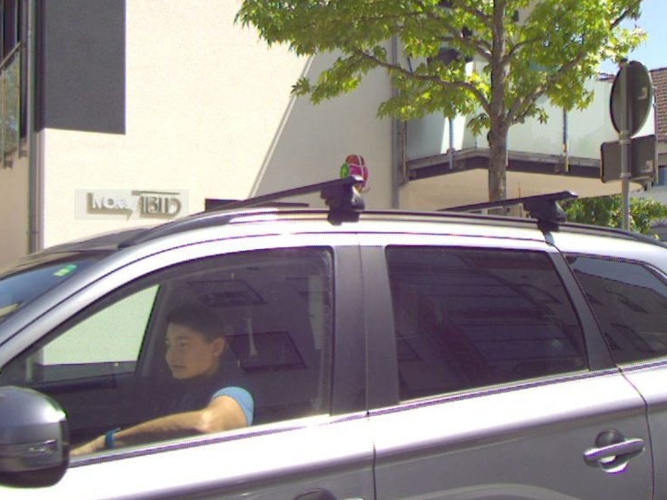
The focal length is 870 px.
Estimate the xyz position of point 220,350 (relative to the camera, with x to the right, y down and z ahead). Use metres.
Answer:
(-0.47, 0.40, 3.56)

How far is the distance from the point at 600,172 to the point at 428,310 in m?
5.26

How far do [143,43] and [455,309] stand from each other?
8.44m

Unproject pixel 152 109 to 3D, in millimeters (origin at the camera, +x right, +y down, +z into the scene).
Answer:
(-2101, -1560, 10067)

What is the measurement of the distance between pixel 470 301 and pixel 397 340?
278 millimetres

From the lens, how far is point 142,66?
1001cm

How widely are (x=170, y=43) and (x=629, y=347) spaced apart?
825 centimetres

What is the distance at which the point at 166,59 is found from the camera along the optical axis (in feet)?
33.3

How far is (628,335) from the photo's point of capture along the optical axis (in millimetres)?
2823

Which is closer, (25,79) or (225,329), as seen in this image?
(225,329)

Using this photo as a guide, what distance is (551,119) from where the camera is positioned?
36.4ft

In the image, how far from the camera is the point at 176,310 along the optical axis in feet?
6.73

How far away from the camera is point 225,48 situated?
34.7 ft

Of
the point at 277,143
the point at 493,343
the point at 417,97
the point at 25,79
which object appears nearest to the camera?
the point at 493,343

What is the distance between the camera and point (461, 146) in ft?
35.0

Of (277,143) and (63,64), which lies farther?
(277,143)

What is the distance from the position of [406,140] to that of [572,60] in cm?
488

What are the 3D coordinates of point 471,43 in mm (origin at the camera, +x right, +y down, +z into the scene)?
(1052, -1518, 6673)

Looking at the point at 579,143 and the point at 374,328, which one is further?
the point at 579,143

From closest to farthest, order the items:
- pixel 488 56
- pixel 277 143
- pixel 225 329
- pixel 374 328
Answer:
pixel 374 328, pixel 225 329, pixel 488 56, pixel 277 143

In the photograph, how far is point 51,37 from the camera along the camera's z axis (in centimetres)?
949

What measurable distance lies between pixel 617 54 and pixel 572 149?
14.0 ft

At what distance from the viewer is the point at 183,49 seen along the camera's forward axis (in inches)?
404
